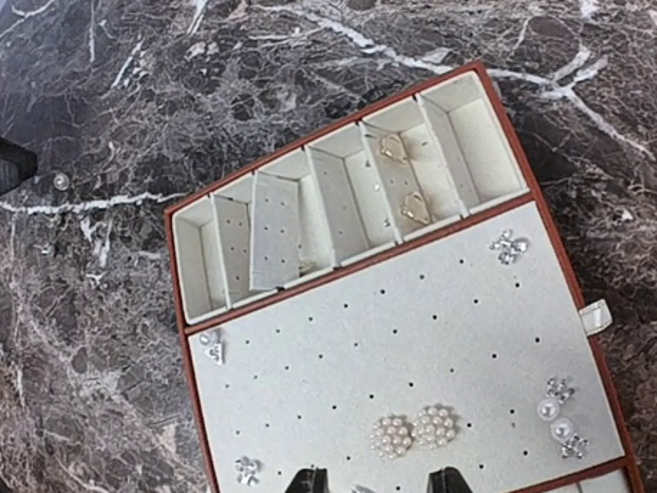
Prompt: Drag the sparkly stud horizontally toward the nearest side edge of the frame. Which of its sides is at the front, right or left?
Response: right

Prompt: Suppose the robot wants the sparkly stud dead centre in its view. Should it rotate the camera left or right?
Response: right

